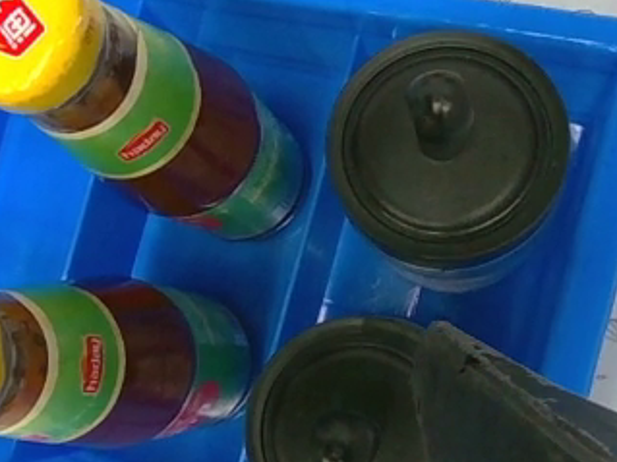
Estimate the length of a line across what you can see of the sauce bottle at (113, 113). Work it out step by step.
Actual span ≈ 3.8 cm
Edges: (83, 161), (166, 33)
Span in pixels = √((166 − 83)² + (161 − 33)²) = 153 px
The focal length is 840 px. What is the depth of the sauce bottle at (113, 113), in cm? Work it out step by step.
Distance from the camera = focal length × actual span / span in pixels = 840 × 3.8 / 153 = 20.9 cm
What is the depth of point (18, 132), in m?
0.386
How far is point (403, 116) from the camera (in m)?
0.219
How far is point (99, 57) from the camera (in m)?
0.175
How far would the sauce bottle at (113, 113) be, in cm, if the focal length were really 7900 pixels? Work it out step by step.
Distance from the camera = focal length × actual span / span in pixels = 7900 × 3.8 / 153 = 196.2 cm
